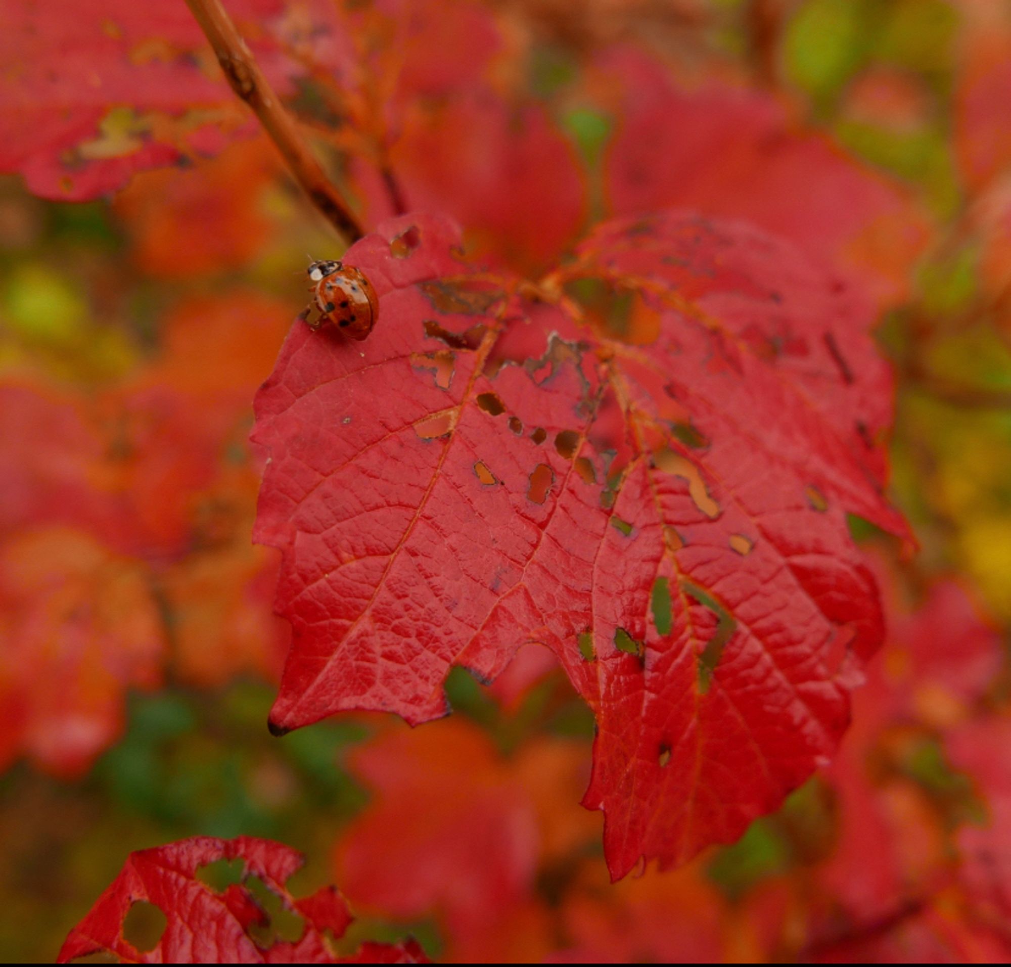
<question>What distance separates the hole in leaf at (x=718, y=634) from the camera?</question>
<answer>9.1cm</answer>
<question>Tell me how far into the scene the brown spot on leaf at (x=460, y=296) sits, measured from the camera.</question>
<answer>9.5cm</answer>
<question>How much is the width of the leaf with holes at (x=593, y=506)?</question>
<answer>5.4cm</answer>
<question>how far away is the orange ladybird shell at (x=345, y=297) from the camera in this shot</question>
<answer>8.5cm</answer>
